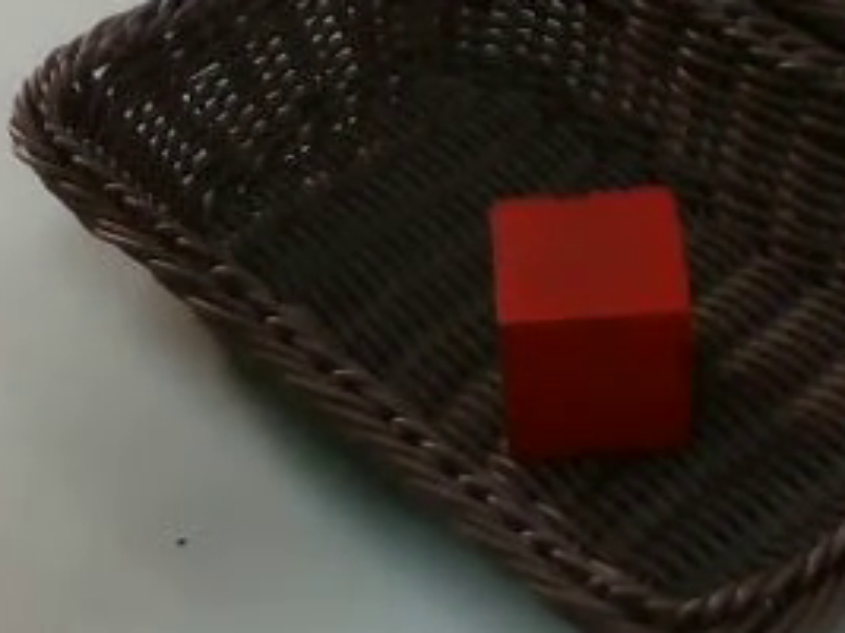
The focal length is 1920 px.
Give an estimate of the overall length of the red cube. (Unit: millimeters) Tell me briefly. Roughly 67mm.
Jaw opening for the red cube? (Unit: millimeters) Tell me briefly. Somewhere near 47mm.
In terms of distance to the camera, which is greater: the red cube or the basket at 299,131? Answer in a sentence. I think the basket.
